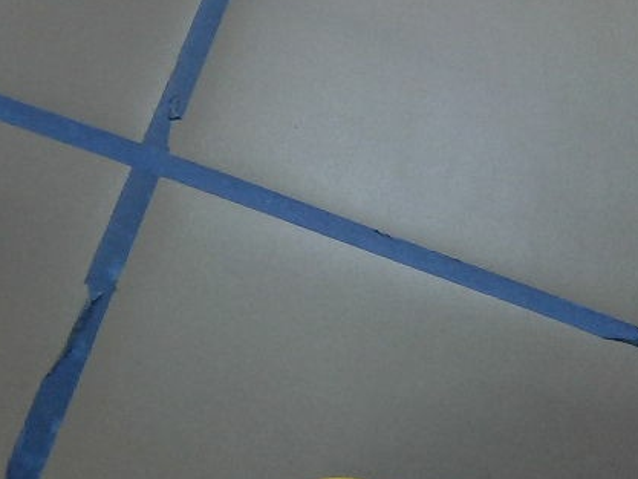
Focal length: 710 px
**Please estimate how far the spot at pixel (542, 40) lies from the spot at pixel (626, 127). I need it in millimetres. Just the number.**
56

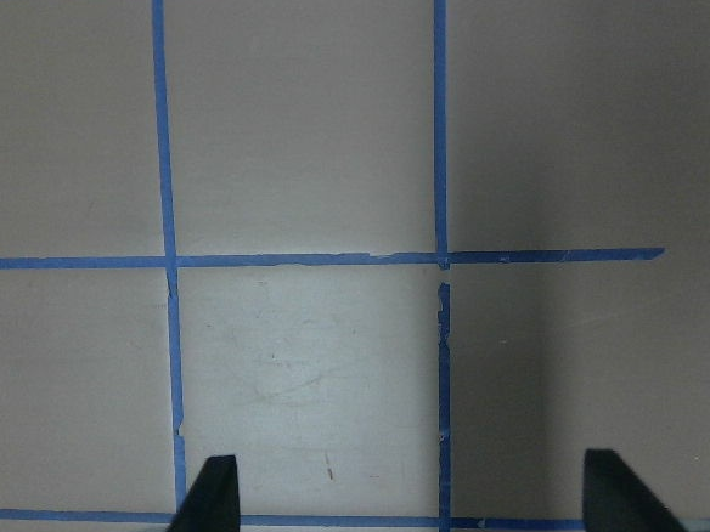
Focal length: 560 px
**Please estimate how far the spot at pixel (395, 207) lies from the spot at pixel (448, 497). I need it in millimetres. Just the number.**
265

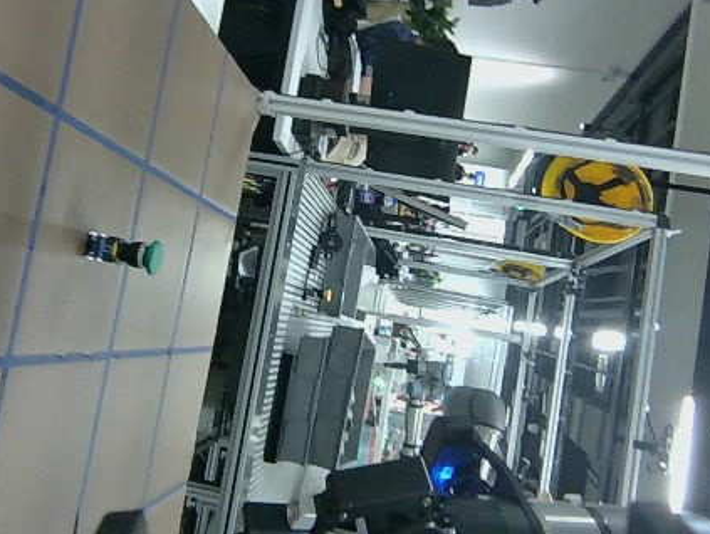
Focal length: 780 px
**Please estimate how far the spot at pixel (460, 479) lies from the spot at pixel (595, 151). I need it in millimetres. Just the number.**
991

